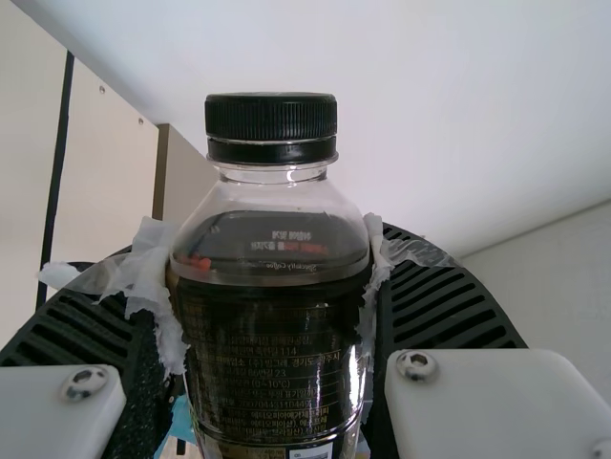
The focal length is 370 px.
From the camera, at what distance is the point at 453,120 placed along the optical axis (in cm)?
88.4

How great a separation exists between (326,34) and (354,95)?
17.2cm

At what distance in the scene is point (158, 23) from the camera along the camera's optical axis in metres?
0.634

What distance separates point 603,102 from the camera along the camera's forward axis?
2.703ft

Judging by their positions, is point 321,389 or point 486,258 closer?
point 321,389

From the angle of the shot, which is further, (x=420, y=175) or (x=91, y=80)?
(x=420, y=175)

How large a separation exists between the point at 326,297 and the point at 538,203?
1.569 m

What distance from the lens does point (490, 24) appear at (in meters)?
0.610

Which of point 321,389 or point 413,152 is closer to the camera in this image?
point 321,389

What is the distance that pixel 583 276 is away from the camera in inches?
62.69

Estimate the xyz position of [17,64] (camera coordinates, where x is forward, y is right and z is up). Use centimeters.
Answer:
(55.7, -43.4, 23.9)

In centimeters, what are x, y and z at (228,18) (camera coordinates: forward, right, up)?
(62.0, -12.9, 34.3)

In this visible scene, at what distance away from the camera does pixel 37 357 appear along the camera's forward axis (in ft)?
0.247

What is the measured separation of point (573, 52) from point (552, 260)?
4.428 feet

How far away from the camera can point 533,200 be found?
135.6cm

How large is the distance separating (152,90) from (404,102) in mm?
555

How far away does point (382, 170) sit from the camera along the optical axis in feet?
3.784

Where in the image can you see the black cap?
(271, 117)
